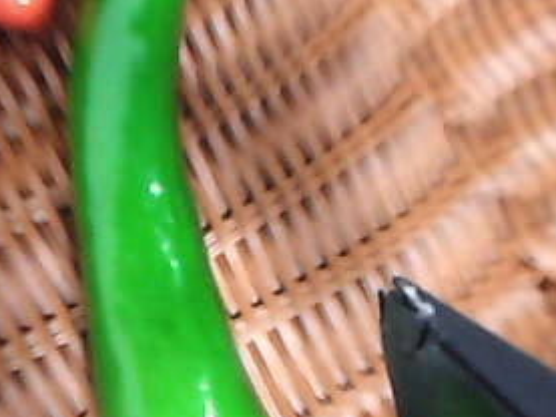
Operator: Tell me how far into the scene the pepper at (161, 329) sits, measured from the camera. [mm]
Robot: 164 millimeters
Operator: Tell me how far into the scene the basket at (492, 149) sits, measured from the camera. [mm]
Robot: 198 millimeters
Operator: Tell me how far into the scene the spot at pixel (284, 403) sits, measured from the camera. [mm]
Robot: 194 millimeters
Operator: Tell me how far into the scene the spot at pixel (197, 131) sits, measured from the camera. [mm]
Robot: 195 millimeters
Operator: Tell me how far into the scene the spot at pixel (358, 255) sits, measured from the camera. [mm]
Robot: 198 millimeters
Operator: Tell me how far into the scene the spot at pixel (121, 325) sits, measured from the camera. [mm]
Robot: 164 millimeters
